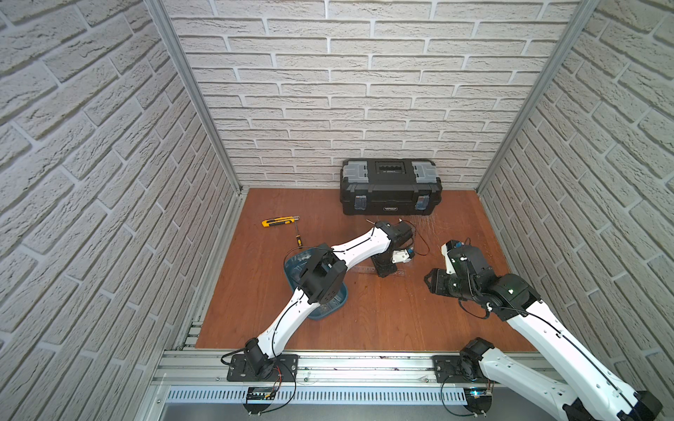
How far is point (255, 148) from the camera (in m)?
1.103
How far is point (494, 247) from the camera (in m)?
1.029
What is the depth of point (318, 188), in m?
1.250
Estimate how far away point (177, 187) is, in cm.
82.3
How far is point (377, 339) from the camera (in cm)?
81.2
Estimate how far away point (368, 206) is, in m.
1.047
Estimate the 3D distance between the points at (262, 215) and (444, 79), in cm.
88.9
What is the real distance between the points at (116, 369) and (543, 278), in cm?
126.6
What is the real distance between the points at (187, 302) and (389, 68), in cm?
106.4
